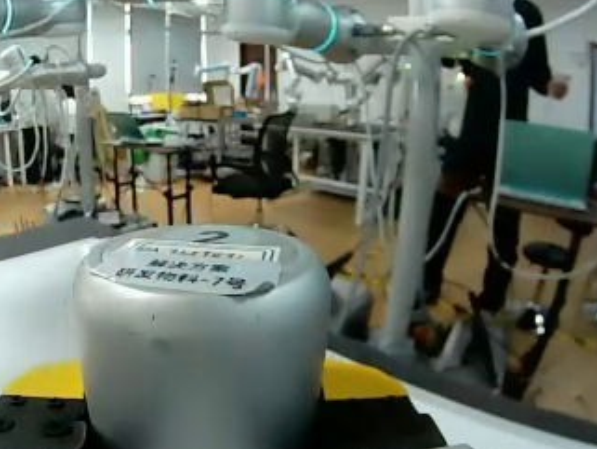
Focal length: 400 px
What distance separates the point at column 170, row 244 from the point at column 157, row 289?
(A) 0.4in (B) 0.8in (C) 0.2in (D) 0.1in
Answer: B
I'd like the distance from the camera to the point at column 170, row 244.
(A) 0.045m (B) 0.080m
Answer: B
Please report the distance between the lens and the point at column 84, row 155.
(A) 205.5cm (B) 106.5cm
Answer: A
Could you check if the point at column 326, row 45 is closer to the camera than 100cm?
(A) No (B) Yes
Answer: B
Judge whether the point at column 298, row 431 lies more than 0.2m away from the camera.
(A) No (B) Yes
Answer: A
